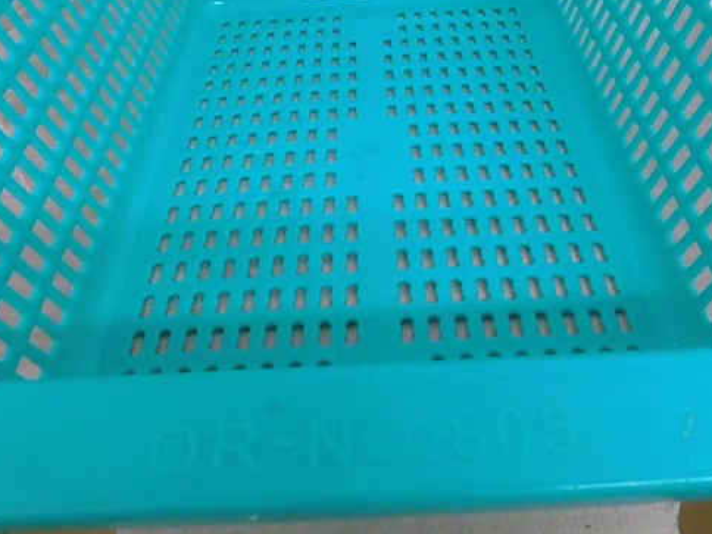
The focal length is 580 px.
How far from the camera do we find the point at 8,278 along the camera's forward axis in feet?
0.555

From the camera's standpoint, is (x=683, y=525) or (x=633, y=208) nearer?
(x=683, y=525)

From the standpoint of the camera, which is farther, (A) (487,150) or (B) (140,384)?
(A) (487,150)

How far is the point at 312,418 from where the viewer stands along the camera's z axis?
6.3 cm

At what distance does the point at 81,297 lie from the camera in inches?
7.80

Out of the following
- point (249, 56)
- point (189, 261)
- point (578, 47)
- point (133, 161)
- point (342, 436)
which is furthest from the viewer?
point (249, 56)

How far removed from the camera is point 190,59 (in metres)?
0.305

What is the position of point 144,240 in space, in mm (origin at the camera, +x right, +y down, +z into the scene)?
(-81, -10, 224)

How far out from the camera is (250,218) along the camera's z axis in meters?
0.228

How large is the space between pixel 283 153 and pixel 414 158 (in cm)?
5.7

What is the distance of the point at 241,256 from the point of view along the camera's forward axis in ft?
0.708

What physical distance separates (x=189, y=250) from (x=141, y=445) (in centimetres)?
16.4

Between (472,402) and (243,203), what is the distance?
187 millimetres

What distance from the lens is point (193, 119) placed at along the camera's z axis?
273 mm

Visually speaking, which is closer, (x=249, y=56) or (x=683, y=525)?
(x=683, y=525)

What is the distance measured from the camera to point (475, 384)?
6.3cm

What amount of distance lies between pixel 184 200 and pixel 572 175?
160 mm

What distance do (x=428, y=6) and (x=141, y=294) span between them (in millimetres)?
232

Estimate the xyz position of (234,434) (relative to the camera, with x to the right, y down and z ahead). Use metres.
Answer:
(-0.013, 0.018, 0.062)

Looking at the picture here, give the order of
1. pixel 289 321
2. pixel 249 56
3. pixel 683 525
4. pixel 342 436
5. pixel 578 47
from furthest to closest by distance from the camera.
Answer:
pixel 249 56, pixel 578 47, pixel 289 321, pixel 683 525, pixel 342 436

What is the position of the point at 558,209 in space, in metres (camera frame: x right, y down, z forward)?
(0.079, -0.022, 0.220)

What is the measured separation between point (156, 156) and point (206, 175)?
26 millimetres

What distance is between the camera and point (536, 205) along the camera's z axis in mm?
223
